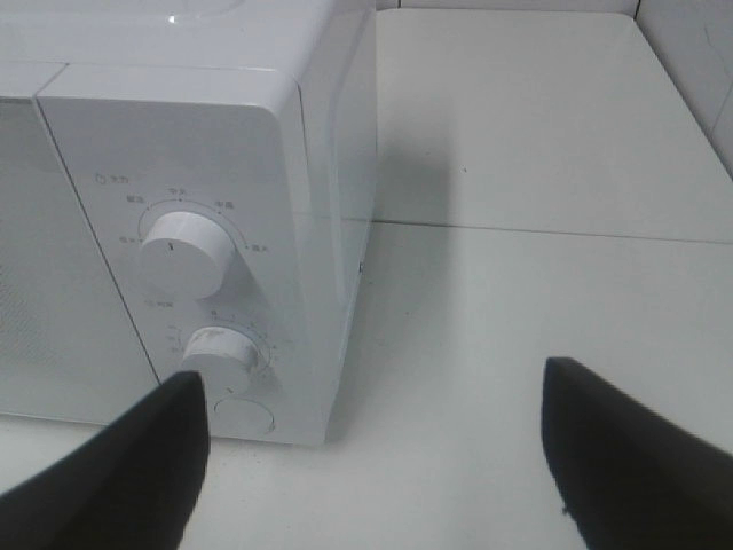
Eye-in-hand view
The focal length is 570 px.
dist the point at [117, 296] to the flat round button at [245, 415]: 10.7 cm
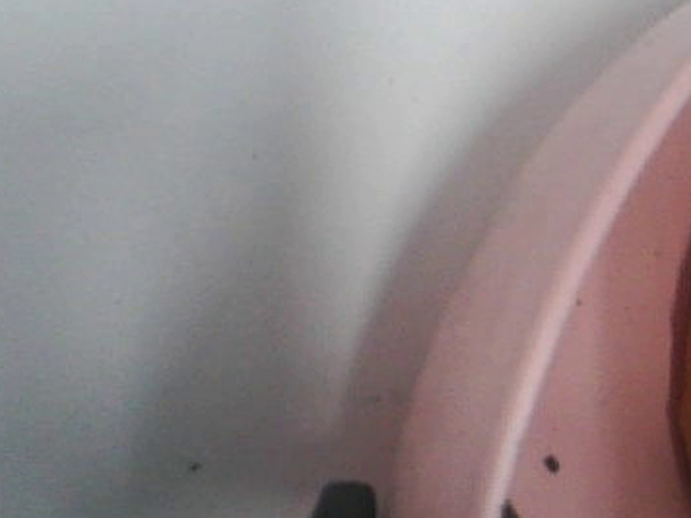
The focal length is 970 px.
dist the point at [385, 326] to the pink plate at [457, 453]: 3.3 cm
